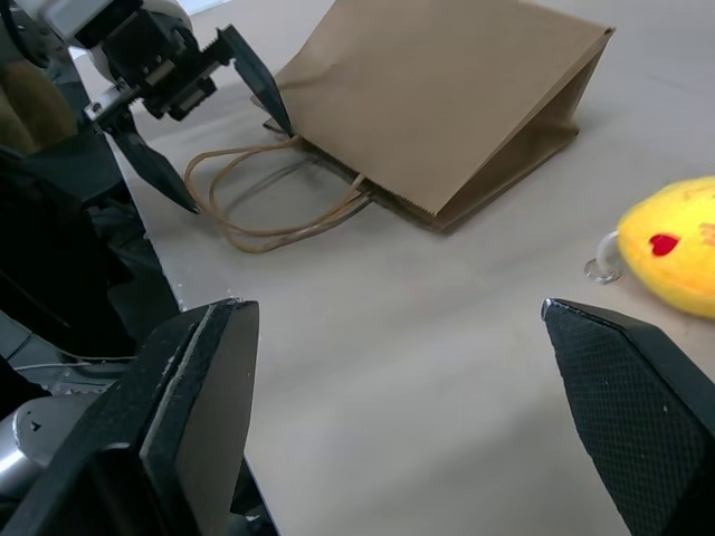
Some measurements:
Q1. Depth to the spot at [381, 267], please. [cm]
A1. 24.8 centimeters

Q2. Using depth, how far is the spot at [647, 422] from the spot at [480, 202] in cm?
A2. 21.2 centimeters

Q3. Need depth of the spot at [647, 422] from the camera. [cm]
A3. 6.7 centimeters

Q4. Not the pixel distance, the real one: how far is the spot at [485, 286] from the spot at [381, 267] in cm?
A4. 5.7 centimeters

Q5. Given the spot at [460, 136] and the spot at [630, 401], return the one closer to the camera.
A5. the spot at [630, 401]

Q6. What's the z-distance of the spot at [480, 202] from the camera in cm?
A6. 26.7 centimeters

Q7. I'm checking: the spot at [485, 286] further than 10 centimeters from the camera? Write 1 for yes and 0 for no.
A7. 1

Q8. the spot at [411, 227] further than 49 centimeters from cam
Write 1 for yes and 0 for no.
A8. 0

